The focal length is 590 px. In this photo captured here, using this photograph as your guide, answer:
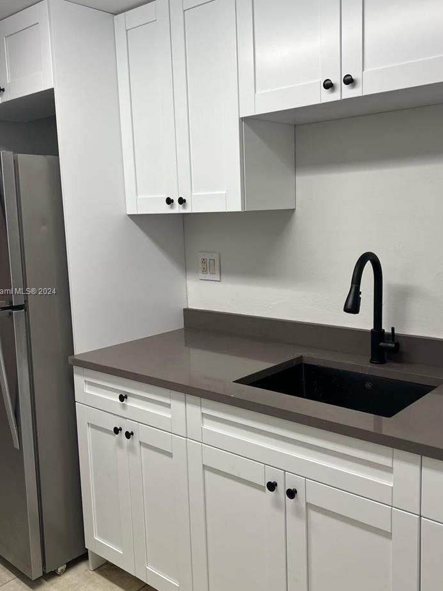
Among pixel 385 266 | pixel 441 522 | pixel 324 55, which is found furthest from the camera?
pixel 385 266

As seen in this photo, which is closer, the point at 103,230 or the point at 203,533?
the point at 203,533

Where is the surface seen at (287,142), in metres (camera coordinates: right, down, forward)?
(0.24, -0.56, 2.16)

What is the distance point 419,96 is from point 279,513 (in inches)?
48.8

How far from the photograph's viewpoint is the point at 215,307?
2.58m

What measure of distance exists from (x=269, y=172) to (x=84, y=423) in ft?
3.85

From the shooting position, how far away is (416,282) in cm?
194

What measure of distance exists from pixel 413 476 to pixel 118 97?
1758mm

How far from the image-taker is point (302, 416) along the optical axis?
151 centimetres

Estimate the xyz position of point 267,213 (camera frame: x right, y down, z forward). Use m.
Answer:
(0.18, -0.32, 2.33)

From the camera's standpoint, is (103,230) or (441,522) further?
(103,230)

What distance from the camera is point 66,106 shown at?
217cm

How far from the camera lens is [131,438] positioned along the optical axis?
2.08 meters

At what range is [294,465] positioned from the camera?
1586 mm

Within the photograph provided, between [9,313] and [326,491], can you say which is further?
[9,313]

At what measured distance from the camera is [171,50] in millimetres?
2112

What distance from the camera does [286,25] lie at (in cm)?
178

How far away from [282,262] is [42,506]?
133cm

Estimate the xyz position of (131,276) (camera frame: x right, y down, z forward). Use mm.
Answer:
(-372, -76, 2446)

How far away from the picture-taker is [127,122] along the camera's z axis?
91.4 inches

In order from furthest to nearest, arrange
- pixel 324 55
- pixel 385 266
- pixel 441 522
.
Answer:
pixel 385 266, pixel 324 55, pixel 441 522

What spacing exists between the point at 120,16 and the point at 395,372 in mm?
1653

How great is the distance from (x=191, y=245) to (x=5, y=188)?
85 cm
